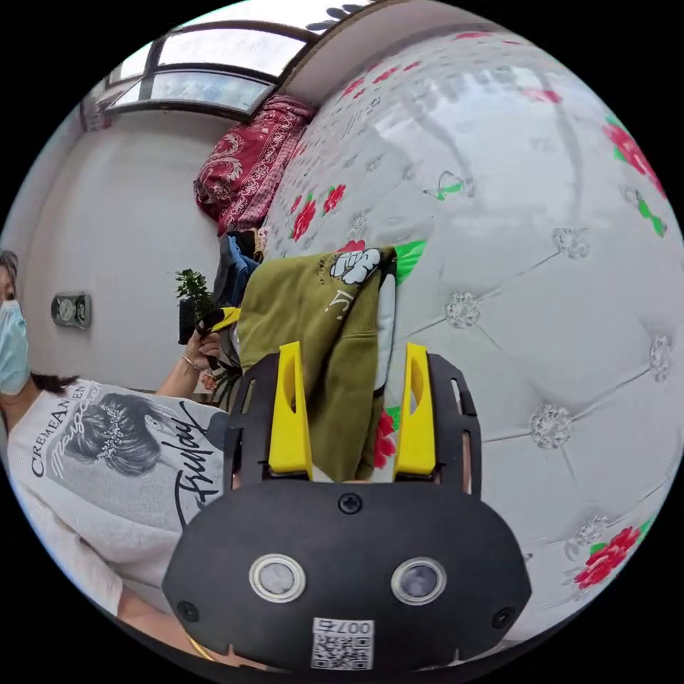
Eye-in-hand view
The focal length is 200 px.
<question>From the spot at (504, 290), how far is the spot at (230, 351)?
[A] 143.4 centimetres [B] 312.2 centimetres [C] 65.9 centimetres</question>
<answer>A</answer>
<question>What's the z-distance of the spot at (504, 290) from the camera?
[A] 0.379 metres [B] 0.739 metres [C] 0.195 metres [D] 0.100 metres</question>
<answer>D</answer>
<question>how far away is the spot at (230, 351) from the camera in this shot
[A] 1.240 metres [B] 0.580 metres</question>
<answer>A</answer>
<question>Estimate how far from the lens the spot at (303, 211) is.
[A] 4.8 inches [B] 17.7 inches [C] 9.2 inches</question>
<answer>B</answer>
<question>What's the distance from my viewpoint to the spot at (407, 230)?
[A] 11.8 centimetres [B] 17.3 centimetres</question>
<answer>B</answer>
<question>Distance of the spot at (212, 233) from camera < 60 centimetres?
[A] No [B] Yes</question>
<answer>A</answer>
